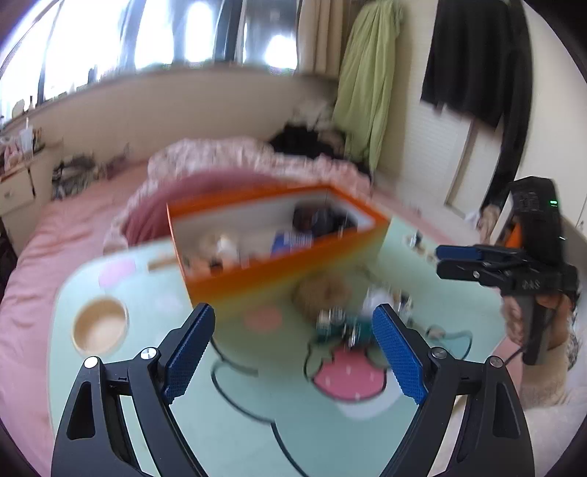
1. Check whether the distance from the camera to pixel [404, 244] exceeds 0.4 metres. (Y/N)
N
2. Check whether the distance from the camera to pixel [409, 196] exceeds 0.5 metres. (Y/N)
Y
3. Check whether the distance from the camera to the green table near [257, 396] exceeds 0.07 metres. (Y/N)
Y
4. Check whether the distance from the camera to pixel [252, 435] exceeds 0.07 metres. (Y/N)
Y
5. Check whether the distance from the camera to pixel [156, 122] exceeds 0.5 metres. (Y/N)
Y
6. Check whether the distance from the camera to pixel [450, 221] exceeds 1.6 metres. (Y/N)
N
